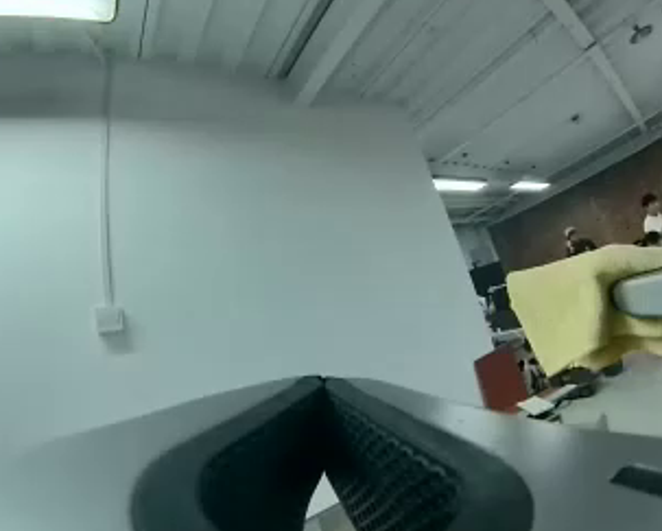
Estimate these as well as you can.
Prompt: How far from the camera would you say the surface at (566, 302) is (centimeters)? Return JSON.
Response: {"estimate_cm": 23}

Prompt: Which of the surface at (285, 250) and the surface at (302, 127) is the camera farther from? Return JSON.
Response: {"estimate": "surface at (302, 127)"}

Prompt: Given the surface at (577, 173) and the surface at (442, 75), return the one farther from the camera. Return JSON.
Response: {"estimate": "surface at (577, 173)"}

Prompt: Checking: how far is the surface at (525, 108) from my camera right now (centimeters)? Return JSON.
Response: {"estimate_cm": 248}

